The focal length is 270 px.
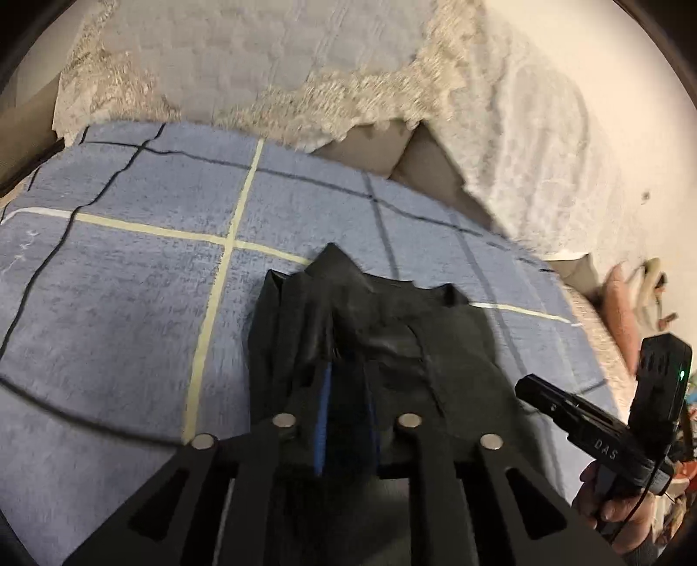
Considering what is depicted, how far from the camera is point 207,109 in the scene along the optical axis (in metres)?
0.291

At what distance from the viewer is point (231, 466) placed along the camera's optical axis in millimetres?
61

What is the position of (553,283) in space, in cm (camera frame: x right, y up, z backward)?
(52.5, 3.9, -52.2)

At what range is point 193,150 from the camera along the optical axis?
0.275 meters

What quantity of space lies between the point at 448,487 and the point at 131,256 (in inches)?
9.22

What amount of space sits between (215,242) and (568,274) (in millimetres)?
982

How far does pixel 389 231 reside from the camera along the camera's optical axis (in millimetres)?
339

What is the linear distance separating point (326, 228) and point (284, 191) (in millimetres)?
73

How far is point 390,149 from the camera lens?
0.416m

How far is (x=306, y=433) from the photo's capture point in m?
0.076

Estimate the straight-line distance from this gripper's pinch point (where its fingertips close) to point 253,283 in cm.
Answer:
10.7

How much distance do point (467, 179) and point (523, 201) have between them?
0.541 feet

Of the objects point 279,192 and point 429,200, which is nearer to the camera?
point 279,192

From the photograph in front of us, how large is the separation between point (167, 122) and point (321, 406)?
1.489 ft

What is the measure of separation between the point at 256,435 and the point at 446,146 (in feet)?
1.692

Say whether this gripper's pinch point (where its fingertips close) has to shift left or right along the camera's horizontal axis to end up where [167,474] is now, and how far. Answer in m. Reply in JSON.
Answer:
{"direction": "left", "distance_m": 0.047}

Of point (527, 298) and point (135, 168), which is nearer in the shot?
point (135, 168)

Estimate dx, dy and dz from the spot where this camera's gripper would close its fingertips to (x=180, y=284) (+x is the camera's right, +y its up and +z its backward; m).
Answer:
(-0.118, 0.045, -0.037)

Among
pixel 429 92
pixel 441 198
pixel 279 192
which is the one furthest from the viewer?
pixel 441 198

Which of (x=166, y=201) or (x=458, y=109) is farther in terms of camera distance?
(x=458, y=109)

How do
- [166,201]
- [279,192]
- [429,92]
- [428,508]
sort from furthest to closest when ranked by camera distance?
[429,92]
[279,192]
[166,201]
[428,508]

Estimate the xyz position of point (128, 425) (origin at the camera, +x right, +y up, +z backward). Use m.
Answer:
(-0.117, -0.069, -0.098)

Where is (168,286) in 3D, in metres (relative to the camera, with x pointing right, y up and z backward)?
(-0.125, 0.009, -0.162)

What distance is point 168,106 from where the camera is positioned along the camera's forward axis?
0.880 feet

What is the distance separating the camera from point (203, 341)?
0.151 m

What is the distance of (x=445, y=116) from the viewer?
36.9 centimetres

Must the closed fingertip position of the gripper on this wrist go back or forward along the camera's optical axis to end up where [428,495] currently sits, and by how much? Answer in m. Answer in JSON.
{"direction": "back", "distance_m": 0.081}
